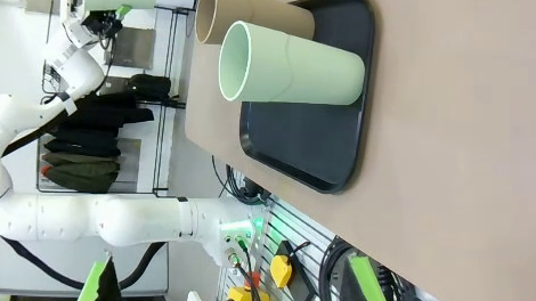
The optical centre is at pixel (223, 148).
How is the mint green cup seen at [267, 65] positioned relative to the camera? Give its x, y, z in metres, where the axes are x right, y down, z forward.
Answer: [0.044, -0.086, 0.410]
